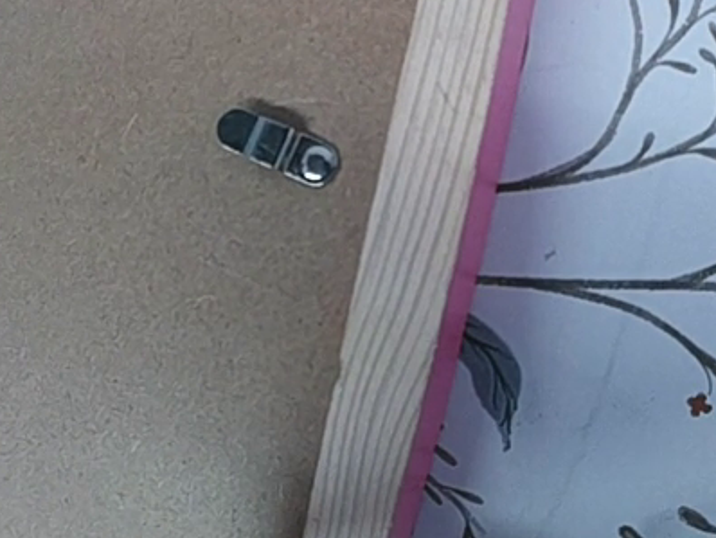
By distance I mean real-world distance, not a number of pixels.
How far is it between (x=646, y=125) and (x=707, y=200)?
0.016m

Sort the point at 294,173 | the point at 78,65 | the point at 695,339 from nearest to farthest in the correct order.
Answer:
the point at 695,339 → the point at 294,173 → the point at 78,65

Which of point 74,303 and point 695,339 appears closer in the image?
point 695,339

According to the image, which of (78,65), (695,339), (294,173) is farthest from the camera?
(78,65)

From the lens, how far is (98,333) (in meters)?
0.138

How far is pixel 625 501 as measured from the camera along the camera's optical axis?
0.095 metres

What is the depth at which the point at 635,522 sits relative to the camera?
0.094 metres

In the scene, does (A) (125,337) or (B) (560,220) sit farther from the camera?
(A) (125,337)

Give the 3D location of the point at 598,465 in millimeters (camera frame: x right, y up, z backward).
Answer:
(42, -34, -97)

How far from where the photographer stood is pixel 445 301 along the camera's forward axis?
0.106 m

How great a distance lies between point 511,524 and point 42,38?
6.20 inches

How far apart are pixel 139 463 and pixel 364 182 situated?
3.34 inches

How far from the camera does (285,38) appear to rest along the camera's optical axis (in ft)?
0.380

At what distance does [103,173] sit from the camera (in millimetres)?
135

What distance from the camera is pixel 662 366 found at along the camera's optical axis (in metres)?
0.093

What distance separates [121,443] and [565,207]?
113 millimetres

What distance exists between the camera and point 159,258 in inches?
5.17

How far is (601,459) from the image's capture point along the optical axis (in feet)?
0.318

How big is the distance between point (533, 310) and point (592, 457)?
0.028m

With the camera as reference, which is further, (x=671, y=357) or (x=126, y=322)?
(x=126, y=322)

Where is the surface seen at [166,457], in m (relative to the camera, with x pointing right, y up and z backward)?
(-0.044, -0.043, -0.132)

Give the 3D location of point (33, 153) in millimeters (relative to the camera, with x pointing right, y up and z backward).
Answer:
(-83, 30, -140)

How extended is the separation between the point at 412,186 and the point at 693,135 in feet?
0.166
